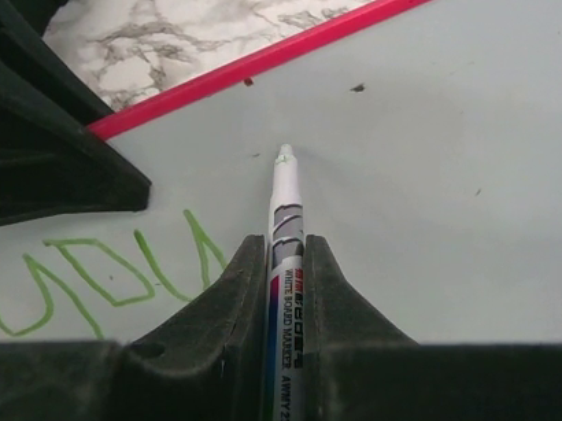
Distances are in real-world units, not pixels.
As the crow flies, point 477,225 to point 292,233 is 4.3 inches.
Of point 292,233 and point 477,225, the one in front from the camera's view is point 292,233.
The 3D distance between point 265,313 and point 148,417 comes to 2.8 inches.
